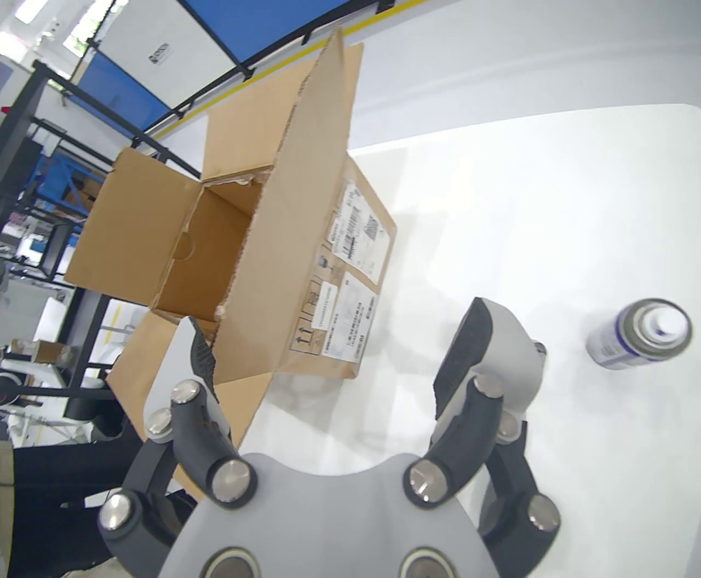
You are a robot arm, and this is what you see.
Determine whether pixel (67,115) is located at a distance greater than 100cm from the camera. Write 1 for yes and 0 for no.
Answer: 1
Please give distance of pixel (254,145) from pixel (573,441). Use centimetres. A rough figure will do. Number only.
Answer: 50
From the camera, how far is pixel (406,198)? Use centimetres. A rough figure will do. Number only.
Answer: 41
Which sits closer to the camera, pixel (573,441) or pixel (450,363), in this frame?
Answer: pixel (450,363)
Next: pixel (183,203) or pixel (375,98), which is closer to the camera?
Answer: pixel (183,203)
Need depth of pixel (254,145) from the camera. Use centimetres. A rough figure will do. Number only.
Answer: 36
Not the pixel distance, the real one: how far is pixel (375,98) from pixel (450,363)? Use centimetres. A rough figure will do. Number only.
Answer: 188
